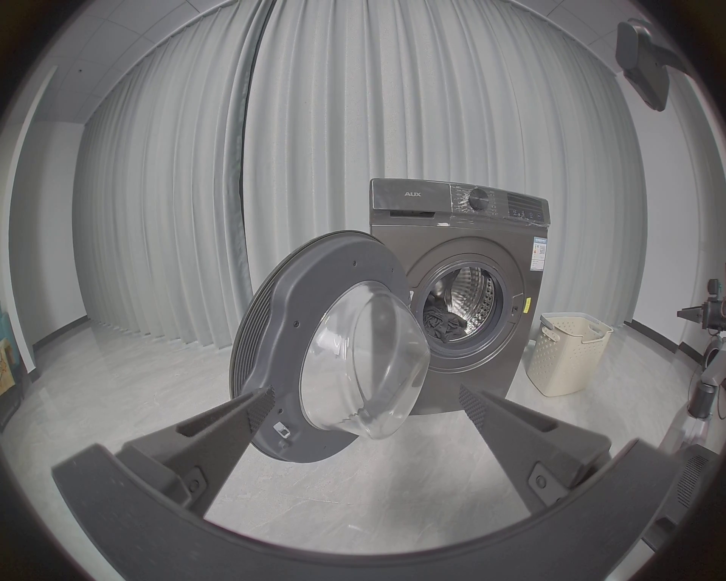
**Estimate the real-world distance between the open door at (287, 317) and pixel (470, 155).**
The distance is about 1.155 m.

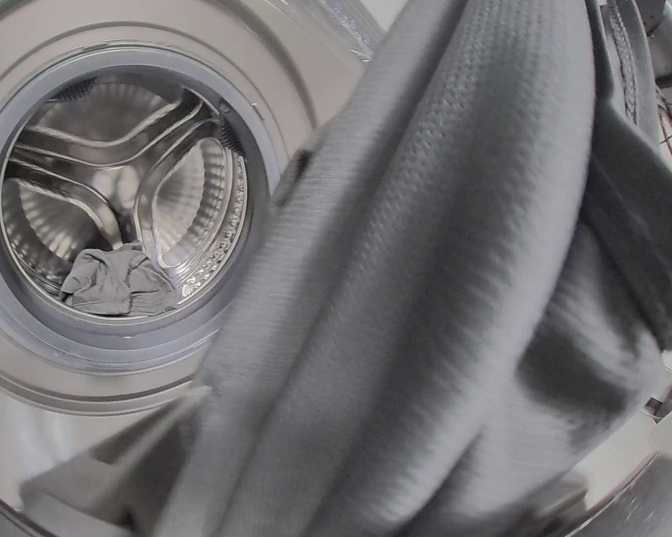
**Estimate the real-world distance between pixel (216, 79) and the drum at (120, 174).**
The distance is about 0.304 m.

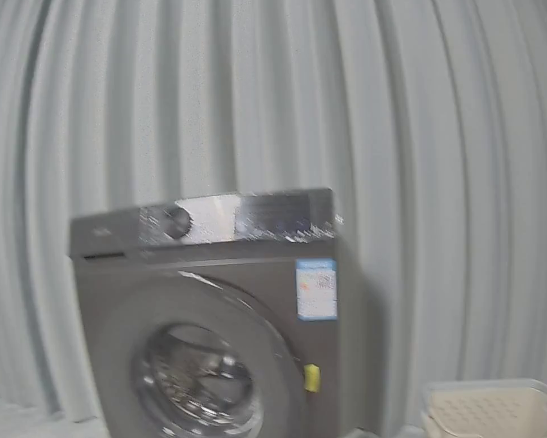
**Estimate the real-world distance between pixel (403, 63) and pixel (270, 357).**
The distance is about 1.066 m.

